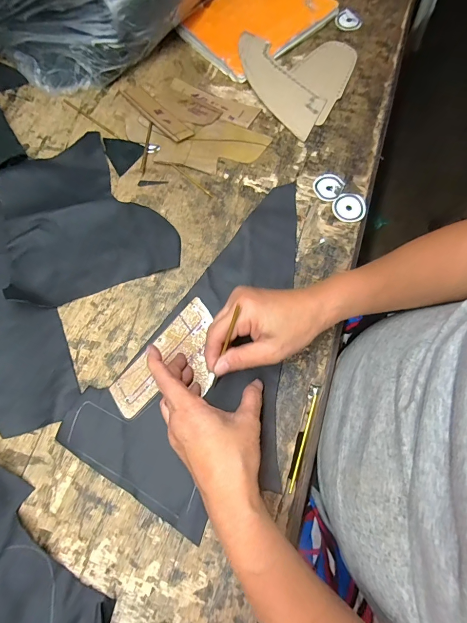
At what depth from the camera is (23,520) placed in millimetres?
297

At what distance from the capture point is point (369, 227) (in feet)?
4.04

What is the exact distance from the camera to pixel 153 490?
30.5cm

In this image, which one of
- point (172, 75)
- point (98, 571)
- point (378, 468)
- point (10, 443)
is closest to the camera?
point (378, 468)

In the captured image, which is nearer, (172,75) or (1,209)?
(1,209)

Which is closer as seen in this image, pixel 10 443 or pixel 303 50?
pixel 10 443

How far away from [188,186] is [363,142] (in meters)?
0.23

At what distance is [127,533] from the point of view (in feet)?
0.97

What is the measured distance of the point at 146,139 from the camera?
0.42 m

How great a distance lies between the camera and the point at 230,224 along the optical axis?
1.282ft

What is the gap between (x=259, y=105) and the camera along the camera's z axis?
444 millimetres

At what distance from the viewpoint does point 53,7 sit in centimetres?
38.3

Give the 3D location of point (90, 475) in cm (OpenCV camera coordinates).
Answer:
(-13.5, 15.5, 31.1)

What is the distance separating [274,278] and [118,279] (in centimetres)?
17.5

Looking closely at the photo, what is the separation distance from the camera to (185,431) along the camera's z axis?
0.850ft

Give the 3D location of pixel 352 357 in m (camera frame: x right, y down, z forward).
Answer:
(0.120, 0.046, 0.332)

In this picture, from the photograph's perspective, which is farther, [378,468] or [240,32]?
[240,32]

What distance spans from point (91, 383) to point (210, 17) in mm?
520

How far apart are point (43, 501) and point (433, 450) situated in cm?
33.2

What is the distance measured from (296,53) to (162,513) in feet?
1.98

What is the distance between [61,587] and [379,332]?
1.205ft

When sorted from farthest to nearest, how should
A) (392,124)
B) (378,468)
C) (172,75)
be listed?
(392,124)
(172,75)
(378,468)

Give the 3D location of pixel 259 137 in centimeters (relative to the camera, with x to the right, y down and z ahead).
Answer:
(3.4, -22.5, 42.6)
